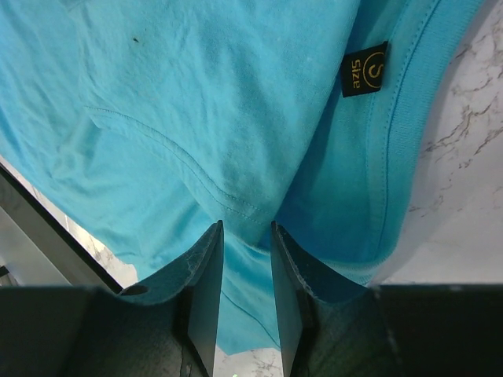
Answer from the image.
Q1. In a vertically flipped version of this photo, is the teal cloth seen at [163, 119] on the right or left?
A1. left

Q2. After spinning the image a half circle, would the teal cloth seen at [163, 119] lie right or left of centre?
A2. right

